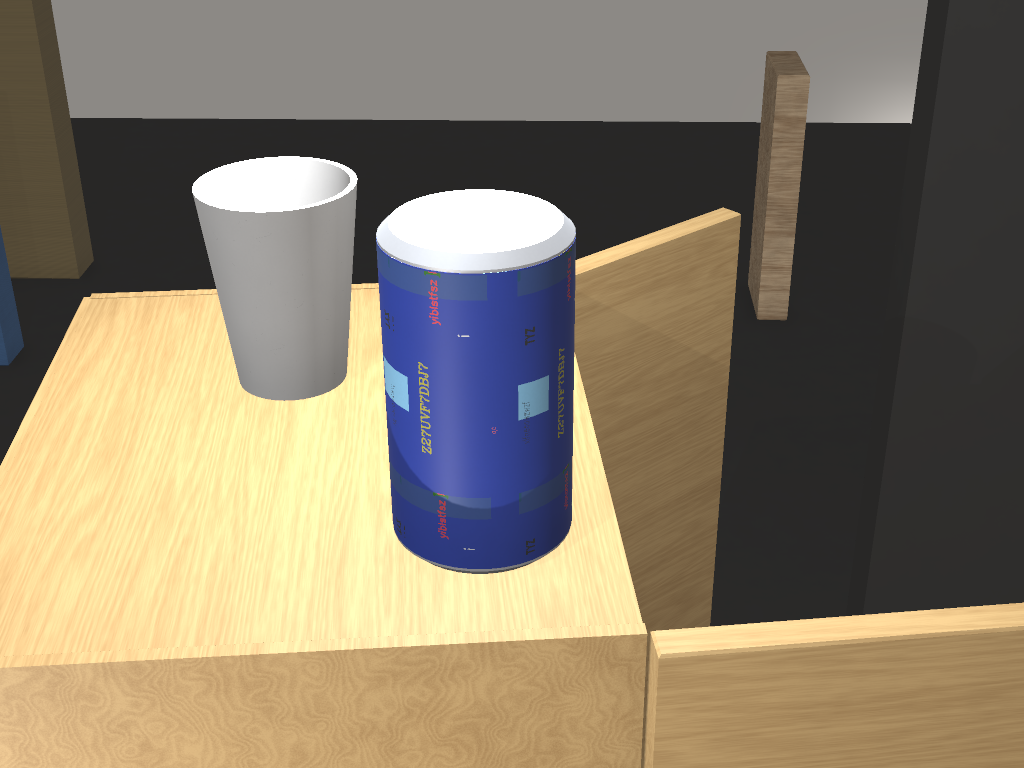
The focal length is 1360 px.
So how far away from us is the can near (479, 376) in this picture? (in mm) Just the number.
439
Looking at this photo, what's the depth of the cup near (282, 269)? (in mm) Just the number.
557
Would you say the spot at pixel (770, 433) sits under 1500mm away from the camera?
No.
